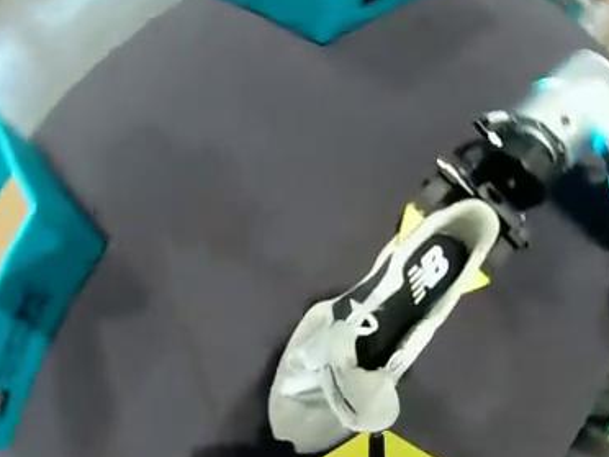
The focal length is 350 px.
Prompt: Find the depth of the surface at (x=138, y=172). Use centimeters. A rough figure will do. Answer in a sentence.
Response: Along the camera's viewing axis, the surface at (x=138, y=172) is 42 cm out.

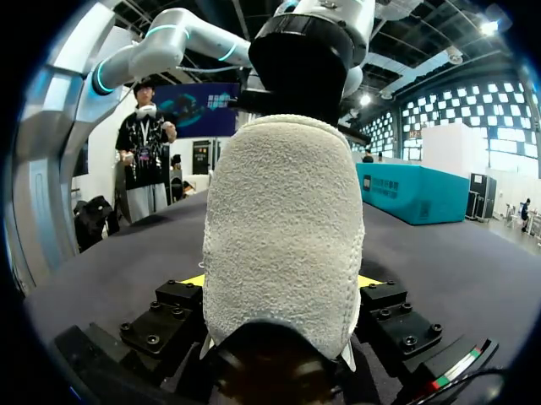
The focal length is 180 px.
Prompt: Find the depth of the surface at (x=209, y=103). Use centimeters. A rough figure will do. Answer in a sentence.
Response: Along the camera's viewing axis, the surface at (x=209, y=103) is 151 cm out.

